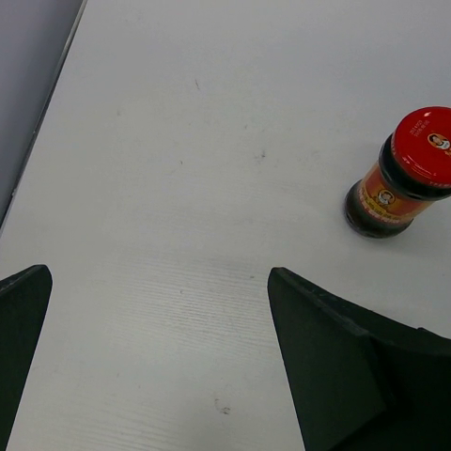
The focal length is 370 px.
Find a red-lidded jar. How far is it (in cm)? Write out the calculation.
Pixel: (427, 159)
Opposite edges: (388, 137), (433, 201)
Apparent size = sqrt((433 - 388)^2 + (201 - 137)^2) = 78 px
True size: about 5.9 cm
Distance = focal length * true size / apparent size = 370 * 5.9 / 78 = 28.0 cm
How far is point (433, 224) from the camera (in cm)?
37.4
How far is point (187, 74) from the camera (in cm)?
47.9
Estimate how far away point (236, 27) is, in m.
0.50
